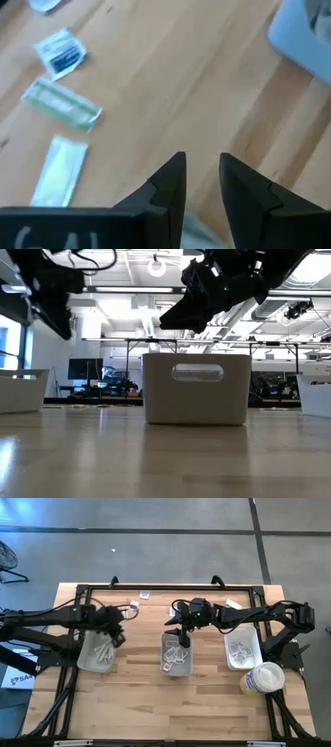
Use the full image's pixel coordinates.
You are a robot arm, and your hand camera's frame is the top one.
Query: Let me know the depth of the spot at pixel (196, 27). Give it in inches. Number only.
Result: 10.9
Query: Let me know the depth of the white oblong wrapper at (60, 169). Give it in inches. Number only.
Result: 10.1
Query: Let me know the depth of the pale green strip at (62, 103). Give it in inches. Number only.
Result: 10.6
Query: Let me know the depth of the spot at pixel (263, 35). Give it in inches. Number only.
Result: 10.7
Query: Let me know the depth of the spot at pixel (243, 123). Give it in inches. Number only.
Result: 10.0
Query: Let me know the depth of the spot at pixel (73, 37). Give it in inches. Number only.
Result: 11.1
